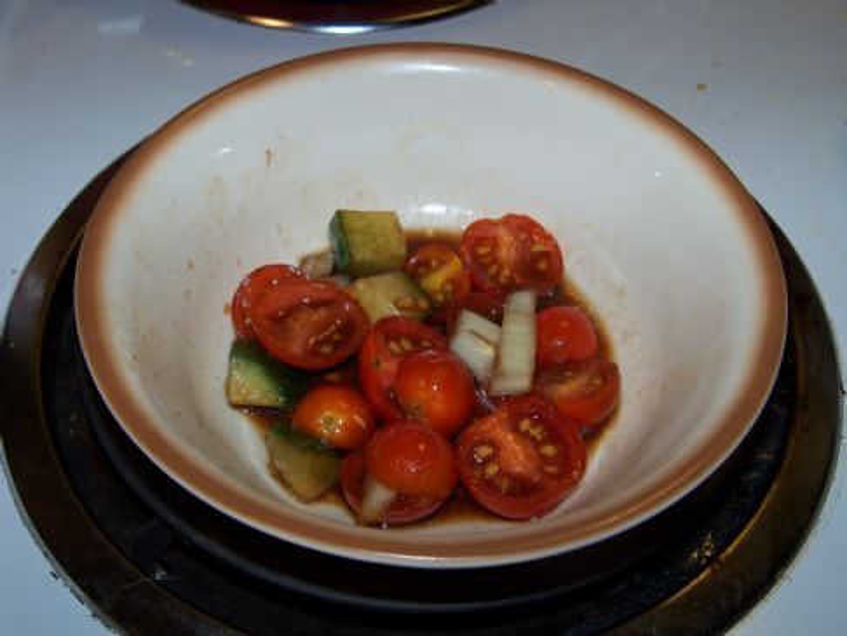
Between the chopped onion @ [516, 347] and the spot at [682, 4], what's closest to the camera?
The chopped onion @ [516, 347], I think.

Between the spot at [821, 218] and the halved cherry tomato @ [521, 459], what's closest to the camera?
The halved cherry tomato @ [521, 459], I think.

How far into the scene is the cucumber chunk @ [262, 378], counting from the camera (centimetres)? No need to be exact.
The camera is 35 centimetres from the cucumber chunk @ [262, 378].

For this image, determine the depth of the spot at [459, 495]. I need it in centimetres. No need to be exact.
The camera is 34 centimetres from the spot at [459, 495].

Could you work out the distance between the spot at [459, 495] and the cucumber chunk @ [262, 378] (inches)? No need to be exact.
It's about 2 inches.

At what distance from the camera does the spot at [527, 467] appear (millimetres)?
Maybe 327 millimetres.

